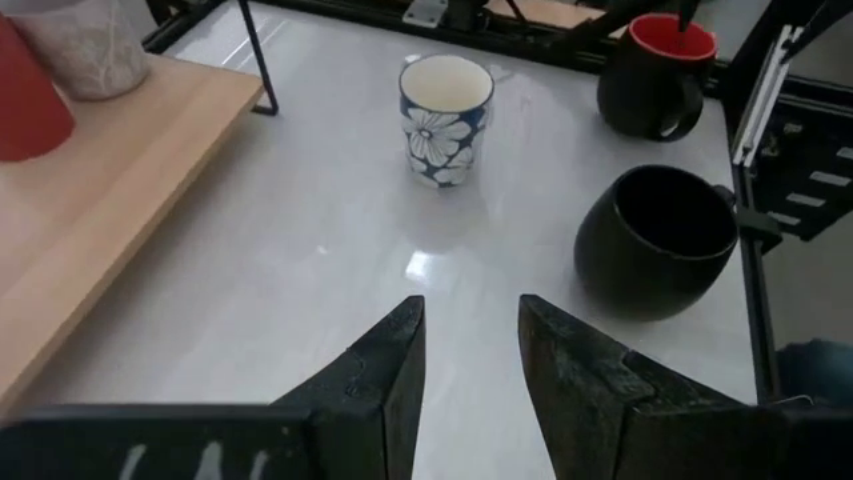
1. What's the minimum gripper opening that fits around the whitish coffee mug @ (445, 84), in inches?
The physical width of the whitish coffee mug @ (445, 84) comes out to 3.0 in.
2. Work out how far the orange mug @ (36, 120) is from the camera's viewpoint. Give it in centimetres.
Along the camera's viewing axis, the orange mug @ (36, 120) is 37.3 cm out.
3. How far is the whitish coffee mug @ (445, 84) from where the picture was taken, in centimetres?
From the viewpoint of this photo, the whitish coffee mug @ (445, 84) is 38.3 cm away.
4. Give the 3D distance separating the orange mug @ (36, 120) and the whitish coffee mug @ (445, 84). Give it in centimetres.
The direct distance between the orange mug @ (36, 120) and the whitish coffee mug @ (445, 84) works out to 36.0 cm.
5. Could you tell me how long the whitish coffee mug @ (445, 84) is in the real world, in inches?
Tip to tip, the whitish coffee mug @ (445, 84) measures about 4.8 in.
